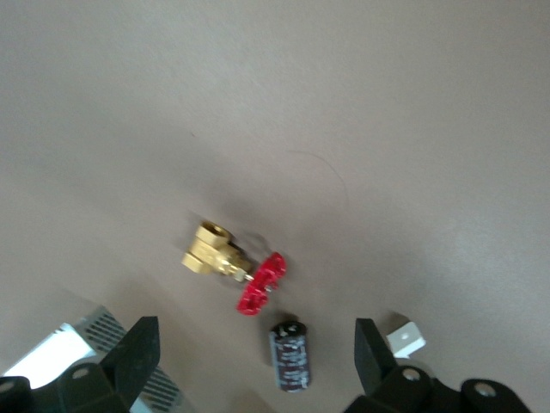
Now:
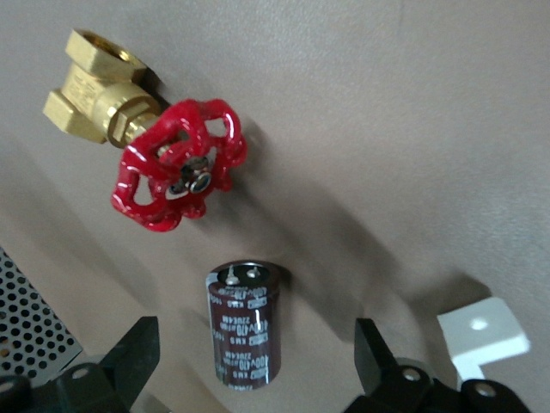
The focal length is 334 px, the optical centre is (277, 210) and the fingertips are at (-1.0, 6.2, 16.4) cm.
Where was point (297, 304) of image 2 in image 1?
[315, 341]
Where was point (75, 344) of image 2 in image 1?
[179, 391]
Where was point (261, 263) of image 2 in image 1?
[293, 322]
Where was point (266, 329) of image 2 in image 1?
[305, 356]
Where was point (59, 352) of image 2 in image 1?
[171, 401]
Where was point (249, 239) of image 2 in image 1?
[285, 311]
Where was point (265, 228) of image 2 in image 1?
[294, 303]
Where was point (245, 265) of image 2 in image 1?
[287, 325]
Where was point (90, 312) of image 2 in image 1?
[191, 369]
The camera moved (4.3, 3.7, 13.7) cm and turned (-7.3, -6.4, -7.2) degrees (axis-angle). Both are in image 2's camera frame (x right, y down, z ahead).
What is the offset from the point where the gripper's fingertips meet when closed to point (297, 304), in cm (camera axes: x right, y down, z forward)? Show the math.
Same point in image 1: (315, 341)
Lens distortion: small
Corrected for the turn = (315, 341) rotated by (7.3, 6.4, 7.2) degrees = (337, 302)
Shift in x = 337 - 297 = 40 px
Pixels from centre = 337 - 277 = 60 px
Depth = (focal length · move right - pixels from centre · move ahead) / shift = (334 · 4.3 - 60 · 13.7) / 40 = (1436.2 - 822) / 40 = 614.2 / 40 = 15.4 cm
Right of the camera = (x - centre x) · depth / focal length = (297 - 277) · 15.4 / 334 = 0.9 cm
Down from the camera = (y - centre y) · depth / focal length = (304 - 210) · 15.4 / 334 = 4.3 cm
From the fingertips = (right, down, depth) - fingertips = (0.9, 4.3, 15.4) - (-1.0, 6.2, 16.4) = (1.9, -1.9, -1.0) cm
Between the fingers? no
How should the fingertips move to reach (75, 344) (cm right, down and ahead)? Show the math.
Same point in image 1: (179, 391)
Lens distortion: small
Corrected for the turn = (179, 391) rotated by (7.3, 6.4, 7.2) degrees = (205, 325)
Shift in x = 205 - 75 = 130 px
Pixels from centre = 205 - 277 = -72 px
Depth = (focal length · move right - pixels from centre · move ahead) / shift = (334 · 4.3 - (-72) · 13.7) / 130 = (1436.2 - (-986.4)) / 130 = 2422.6 / 130 = 18.6 cm
Right of the camera ≈ -11.4 cm
Down from the camera ≈ 7.6 cm
From the fingertips = (right, down, depth) - fingertips = (-11.4, 7.6, 18.6) - (-1.0, 6.2, 16.4) = (-10.4, 1.4, 2.2) cm
Between the fingers? no
